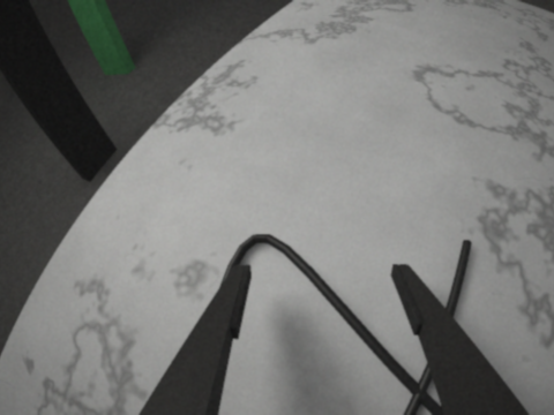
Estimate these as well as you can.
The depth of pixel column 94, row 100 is 171.8 centimetres.
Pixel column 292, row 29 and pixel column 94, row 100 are 192.9 centimetres apart.
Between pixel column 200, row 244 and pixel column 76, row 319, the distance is 9.9 centimetres.
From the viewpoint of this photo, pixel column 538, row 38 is 27.0 centimetres away.
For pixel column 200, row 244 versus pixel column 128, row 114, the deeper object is pixel column 128, row 114.
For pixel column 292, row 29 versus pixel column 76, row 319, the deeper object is pixel column 292, row 29.
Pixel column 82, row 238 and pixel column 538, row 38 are 57.5 centimetres apart.
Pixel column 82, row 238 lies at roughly 19.7 centimetres from the camera.
